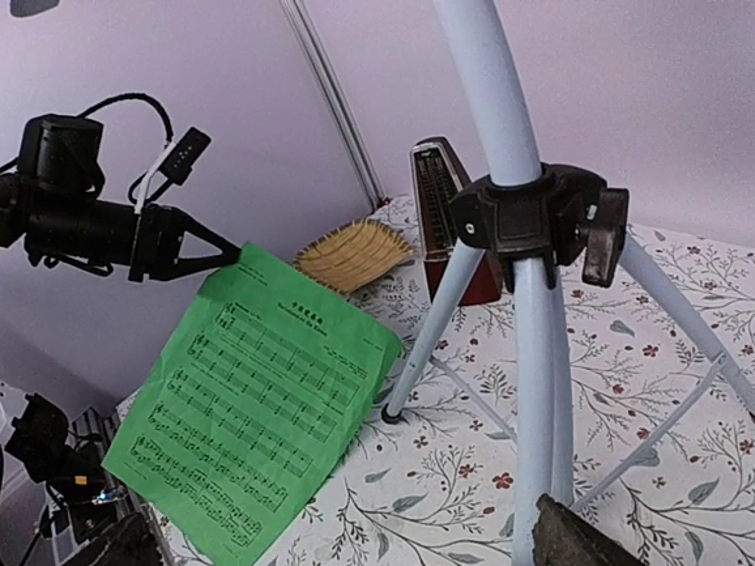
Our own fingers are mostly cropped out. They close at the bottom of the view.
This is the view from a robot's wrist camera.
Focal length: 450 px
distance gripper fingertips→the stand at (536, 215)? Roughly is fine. 4 in
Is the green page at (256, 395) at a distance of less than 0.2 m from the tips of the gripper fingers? Nope
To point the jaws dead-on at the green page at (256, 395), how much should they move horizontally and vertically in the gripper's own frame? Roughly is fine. Left: 3 in / down: 7 in
